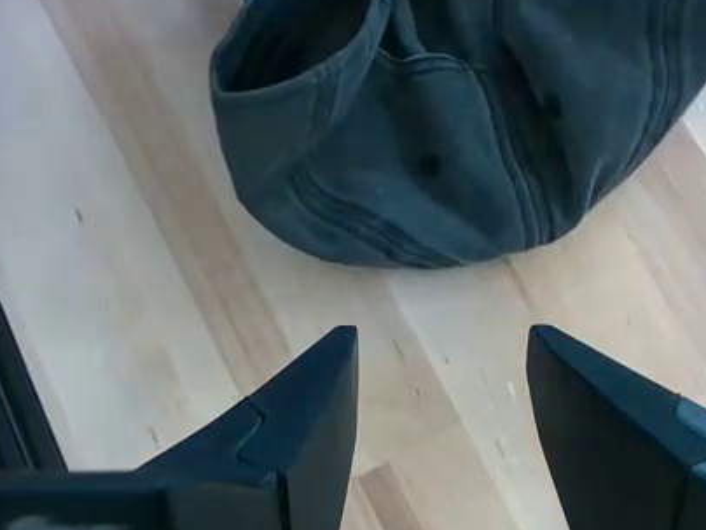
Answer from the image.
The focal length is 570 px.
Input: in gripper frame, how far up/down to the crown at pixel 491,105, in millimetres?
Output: Up: 37 millimetres.
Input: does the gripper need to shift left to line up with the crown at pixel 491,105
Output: no
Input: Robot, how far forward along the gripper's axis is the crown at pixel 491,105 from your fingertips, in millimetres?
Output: Approximately 118 millimetres.
